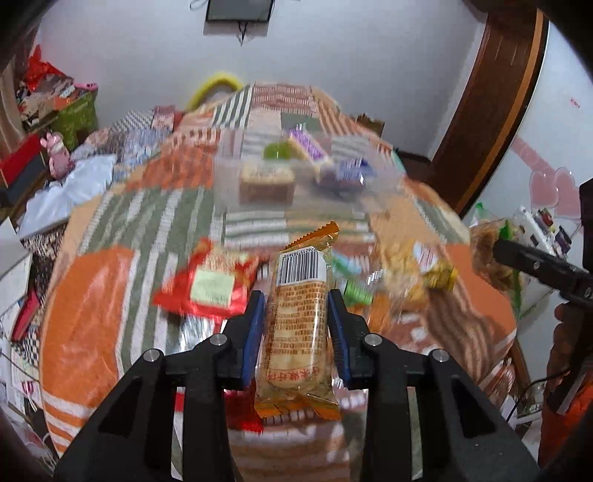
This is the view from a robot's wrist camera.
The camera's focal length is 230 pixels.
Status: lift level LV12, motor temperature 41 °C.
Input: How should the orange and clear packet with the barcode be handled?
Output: It should be held with gentle, even pressure so that the contents are not crushed and the wrapper does not tear.
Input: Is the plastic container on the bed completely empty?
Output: No, the plastic container has several items inside it.
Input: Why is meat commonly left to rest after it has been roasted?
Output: Resting allows the juices to redistribute, so that the meat stays moist when it is carved.
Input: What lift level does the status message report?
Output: The status message reports a lift level of LV12.
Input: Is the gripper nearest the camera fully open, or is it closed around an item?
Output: Closed around an item
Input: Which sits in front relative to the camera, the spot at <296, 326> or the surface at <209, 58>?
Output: the spot at <296, 326>
